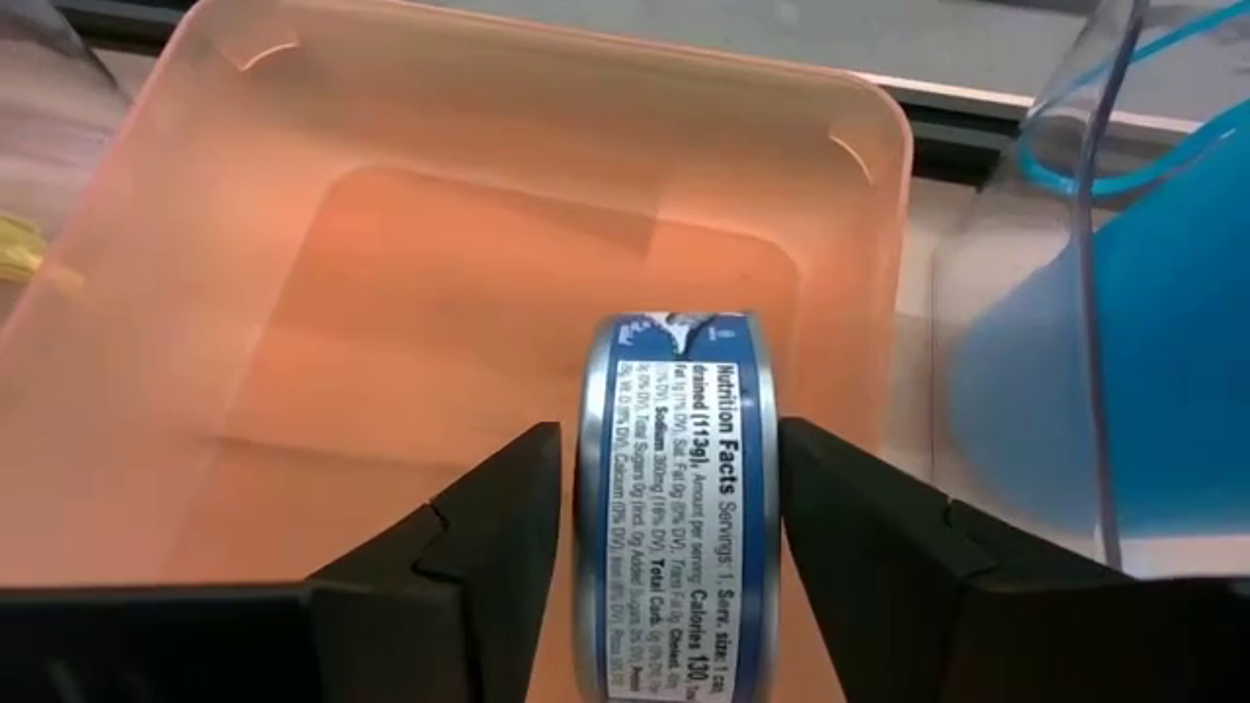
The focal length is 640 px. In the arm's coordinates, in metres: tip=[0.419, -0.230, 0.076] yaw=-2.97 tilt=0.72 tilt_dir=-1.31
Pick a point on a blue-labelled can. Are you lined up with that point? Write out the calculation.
Blue-labelled can: at (678, 496)
Going straight down, the gripper lands at: (683, 454)
Offset right in the image ≈ 0.000 m
Offset up in the image ≈ -0.008 m
Image right, in the arm's axes = (cos(yaw), sin(yaw)) = (cos(-2.97), sin(-2.97)) = (-0.985, -0.171)
Image up, in the arm's axes = (-sin(yaw), cos(yaw)) = (0.171, -0.985)
Move = offset right · image right + offset up · image up = 0.000 · (-0.985, -0.171) + (-0.008) · (0.171, -0.985) = (-0.001, 0.008) m
Target = tip + move = (0.419, -0.230) + (-0.001, 0.008) = (0.418, -0.222) m
Distance to move = √((-0.001)² + 0.008²) = 0.008 m
Lined up (within 0.02 m)? 0.008 < 0.02, so yes
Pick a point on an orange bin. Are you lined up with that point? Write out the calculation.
Orange bin: at (354, 256)
Going straight down, the gripper lands at: (683, 454)
Offset right in the image ≈ -0.106 m
Offset up in the image ≈ 0.081 m
Image right, in the arm's axes = (cos(yaw), sin(yaw)) = (cos(-2.97), sin(-2.97)) = (-0.985, -0.171)
Image up, in the arm's axes = (-sin(yaw), cos(yaw)) = (0.171, -0.985)
Move = offset right · image right + offset up · image up = -0.106 · (-0.985, -0.171) + 0.081 · (0.171, -0.985) = (0.118, -0.062) m
Target = tip + move = (0.419, -0.230) + (0.118, -0.062) = (0.537, -0.292) m
Distance to move = √(0.118² + (-0.062)²) = 0.133 m
Lined up (within 0.02 m)? 0.133 ≥ 0.02, so no
